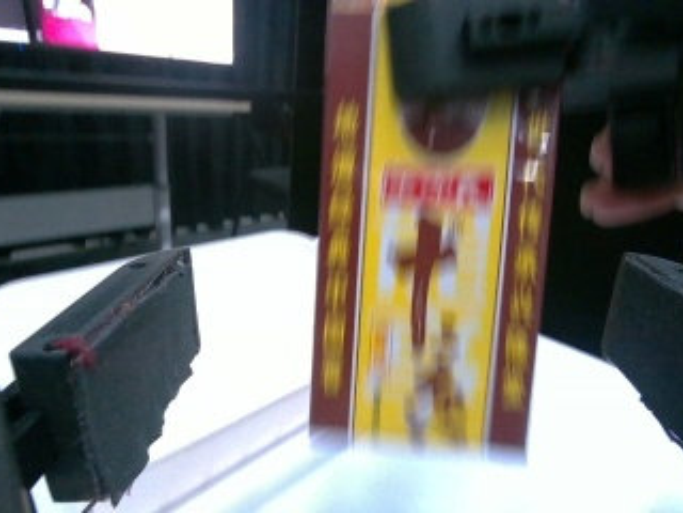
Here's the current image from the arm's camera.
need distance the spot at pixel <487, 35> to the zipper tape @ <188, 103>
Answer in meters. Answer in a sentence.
This photo doesn't show any zipper tape.
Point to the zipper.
This photo doesn't show any zipper.
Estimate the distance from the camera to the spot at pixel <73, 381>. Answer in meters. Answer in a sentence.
The depth of the spot at pixel <73, 381> is 0.068 m.
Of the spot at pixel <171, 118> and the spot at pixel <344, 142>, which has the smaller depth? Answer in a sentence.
Between the spot at pixel <171, 118> and the spot at pixel <344, 142>, the one that comes first in depth is the spot at pixel <344, 142>.
